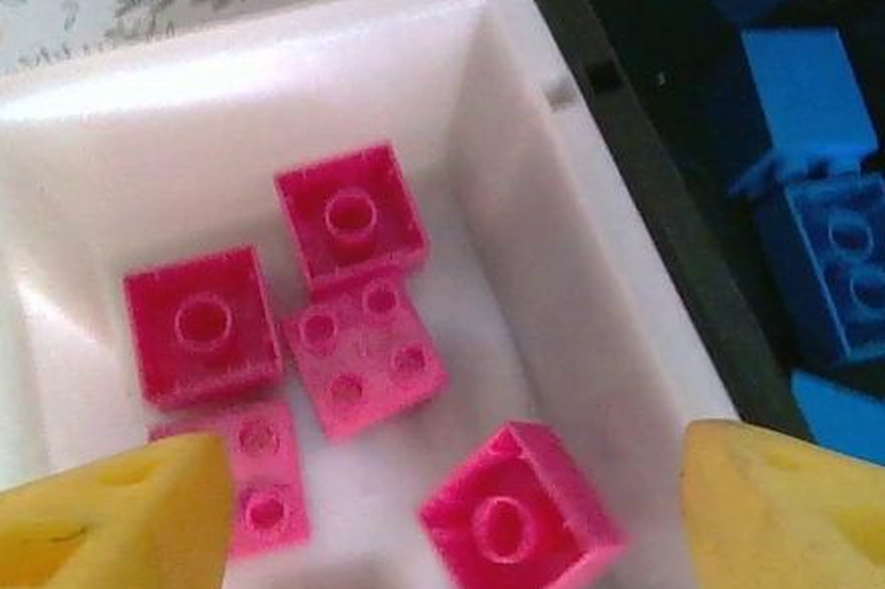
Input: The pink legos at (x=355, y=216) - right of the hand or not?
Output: no
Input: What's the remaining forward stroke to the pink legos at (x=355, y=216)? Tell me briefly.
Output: The pink legos at (x=355, y=216) is 10.8cm ahead.
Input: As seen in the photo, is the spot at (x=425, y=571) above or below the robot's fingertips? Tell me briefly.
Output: In the photo, the spot at (x=425, y=571) is below the robot's fingertips.
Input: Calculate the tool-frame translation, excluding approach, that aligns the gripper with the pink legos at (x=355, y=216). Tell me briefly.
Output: Move the gripper 2.4cm to the left and 2.5cm down.
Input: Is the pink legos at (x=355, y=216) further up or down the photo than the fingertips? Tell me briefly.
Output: In the photo, the pink legos at (x=355, y=216) appears further up.
